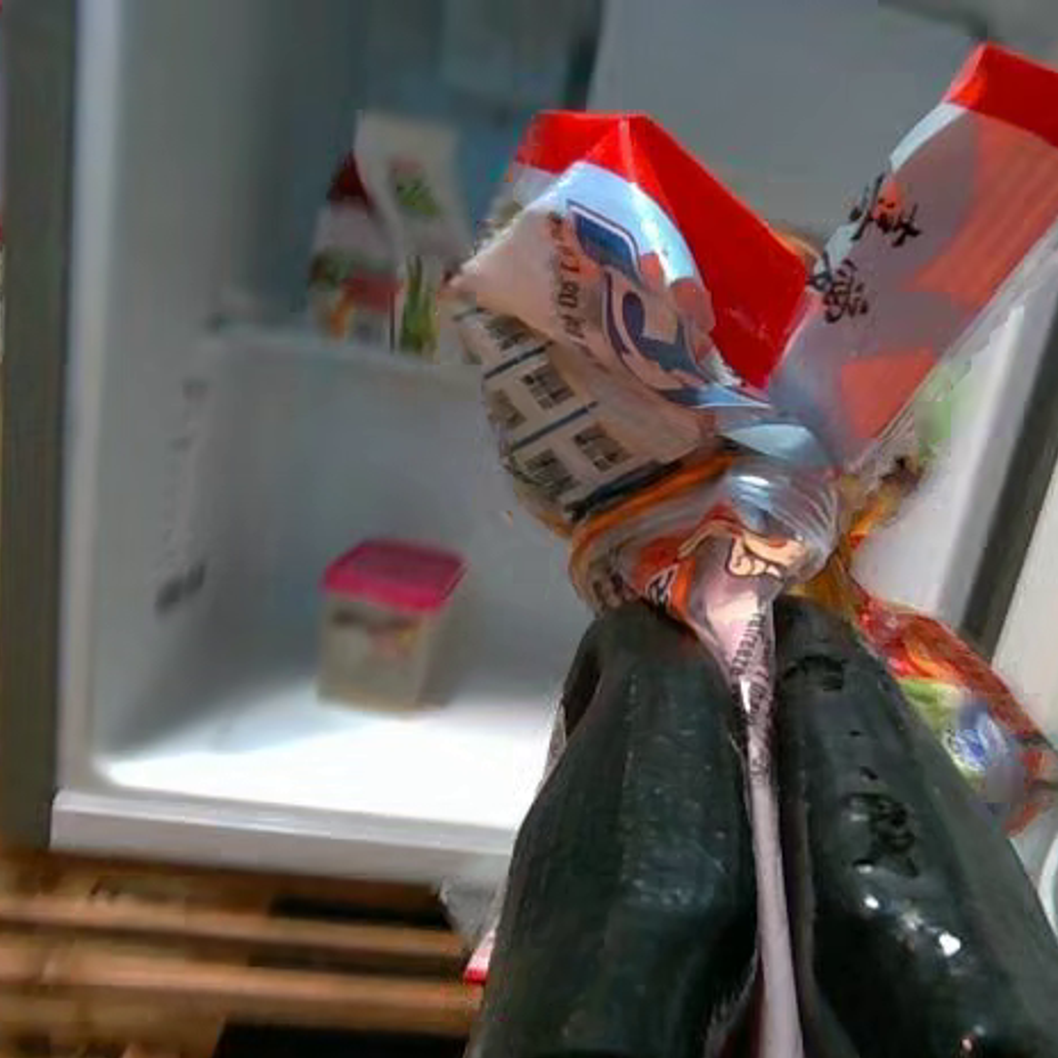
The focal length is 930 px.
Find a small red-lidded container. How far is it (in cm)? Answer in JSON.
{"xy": [388, 591], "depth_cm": 45.3}
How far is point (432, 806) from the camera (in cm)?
40.0
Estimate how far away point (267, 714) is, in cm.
43.9
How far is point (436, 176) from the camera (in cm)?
43.3
